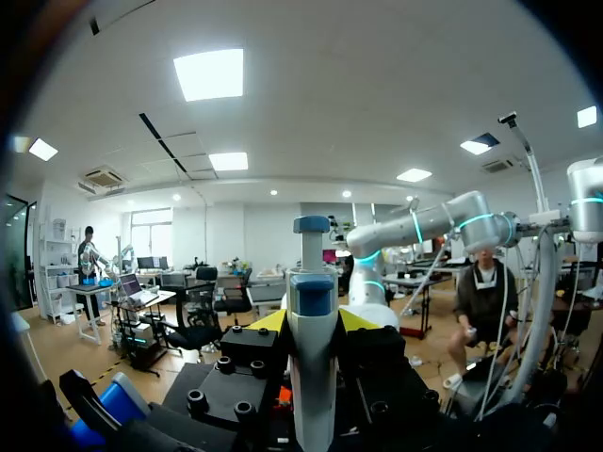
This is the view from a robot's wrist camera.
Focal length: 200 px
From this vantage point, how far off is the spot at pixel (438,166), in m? ~3.319 metres
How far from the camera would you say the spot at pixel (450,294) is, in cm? ~314.5 centimetres
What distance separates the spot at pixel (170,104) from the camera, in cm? ~127.9 centimetres
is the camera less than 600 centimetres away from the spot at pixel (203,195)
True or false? True
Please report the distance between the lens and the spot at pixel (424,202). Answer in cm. ~550.2 centimetres
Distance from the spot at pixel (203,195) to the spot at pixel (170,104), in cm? ~300.1 centimetres
